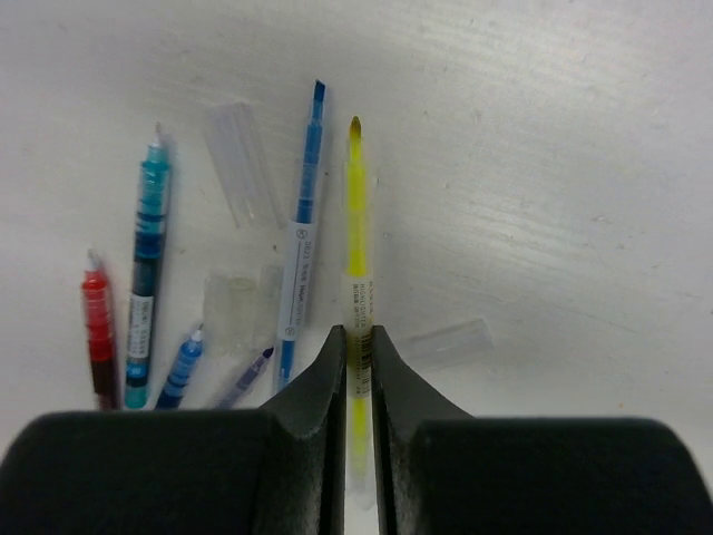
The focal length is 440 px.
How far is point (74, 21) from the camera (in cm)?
13.4
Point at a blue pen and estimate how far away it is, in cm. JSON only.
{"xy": [303, 222], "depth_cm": 15.4}
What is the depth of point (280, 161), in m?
0.148
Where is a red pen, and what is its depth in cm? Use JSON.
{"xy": [95, 287], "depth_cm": 16.9}
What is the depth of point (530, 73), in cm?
13.3
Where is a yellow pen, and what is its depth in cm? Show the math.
Position in the image: (358, 279)
Edge pixels: (342, 302), (372, 302)
Span in pixels = 372 − 342 = 30 px
Actual span ≈ 1.0 cm
Distance from the camera = focal length × actual span ÷ span in pixels = 440 × 1.0 ÷ 30 = 14.7 cm
